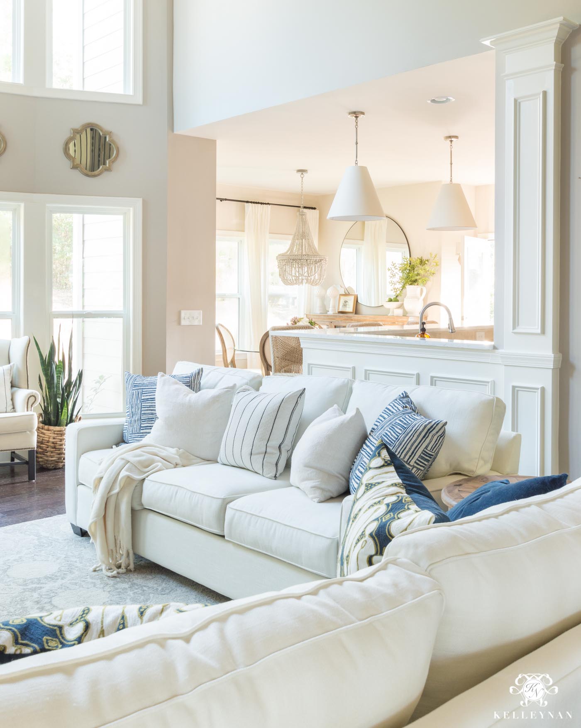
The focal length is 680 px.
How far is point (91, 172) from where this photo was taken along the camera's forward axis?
17.7 ft

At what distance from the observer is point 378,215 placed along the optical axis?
4.79m

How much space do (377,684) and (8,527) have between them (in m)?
3.34

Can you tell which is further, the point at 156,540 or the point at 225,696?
the point at 156,540

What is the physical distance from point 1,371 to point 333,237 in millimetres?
5380

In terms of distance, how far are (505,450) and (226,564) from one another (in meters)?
1.15

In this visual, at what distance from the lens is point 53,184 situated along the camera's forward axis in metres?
5.34

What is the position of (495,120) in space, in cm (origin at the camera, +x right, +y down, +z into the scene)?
(110, -131, 365)

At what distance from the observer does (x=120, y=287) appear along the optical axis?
5.62 m

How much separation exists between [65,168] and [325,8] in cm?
236

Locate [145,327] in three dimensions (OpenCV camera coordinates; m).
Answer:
(-1.20, -0.30, 5.62)

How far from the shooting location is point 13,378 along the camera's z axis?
4.95m

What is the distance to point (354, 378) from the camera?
15.0ft

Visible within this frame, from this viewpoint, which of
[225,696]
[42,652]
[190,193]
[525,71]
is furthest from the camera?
[190,193]

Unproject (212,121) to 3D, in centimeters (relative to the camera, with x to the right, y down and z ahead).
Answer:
(-59, -185, 519)

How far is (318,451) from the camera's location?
2.51 meters

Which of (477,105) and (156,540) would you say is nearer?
(156,540)

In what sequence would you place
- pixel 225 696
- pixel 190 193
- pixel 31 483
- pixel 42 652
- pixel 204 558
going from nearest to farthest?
pixel 225 696 → pixel 42 652 → pixel 204 558 → pixel 31 483 → pixel 190 193

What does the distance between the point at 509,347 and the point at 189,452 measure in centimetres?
177

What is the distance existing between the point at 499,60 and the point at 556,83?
0.35 m

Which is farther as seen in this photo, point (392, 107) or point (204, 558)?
point (392, 107)

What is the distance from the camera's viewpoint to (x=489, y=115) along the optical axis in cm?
502

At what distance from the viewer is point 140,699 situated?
58 cm
